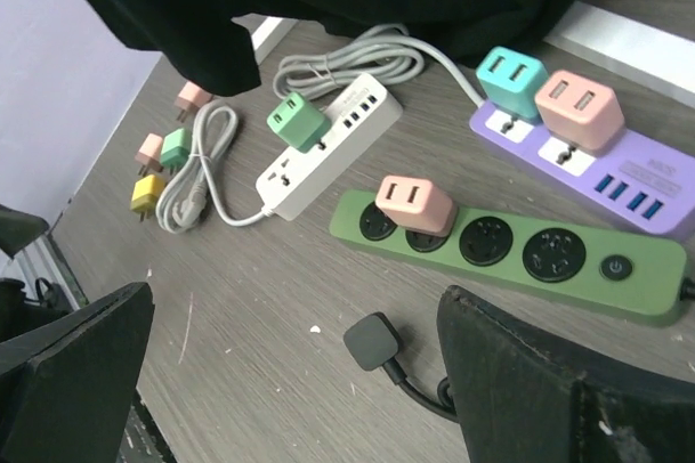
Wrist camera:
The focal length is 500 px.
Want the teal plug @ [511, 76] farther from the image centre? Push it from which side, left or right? Left
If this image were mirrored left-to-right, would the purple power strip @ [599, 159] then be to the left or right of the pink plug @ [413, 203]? Left
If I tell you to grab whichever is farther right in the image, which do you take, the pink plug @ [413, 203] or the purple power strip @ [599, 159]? The purple power strip
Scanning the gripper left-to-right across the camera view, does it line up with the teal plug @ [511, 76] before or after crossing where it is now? After
